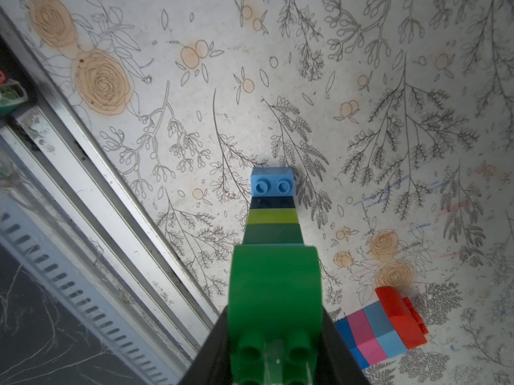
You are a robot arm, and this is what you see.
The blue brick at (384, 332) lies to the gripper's right.
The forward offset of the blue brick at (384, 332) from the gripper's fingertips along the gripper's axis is 0.063 meters.
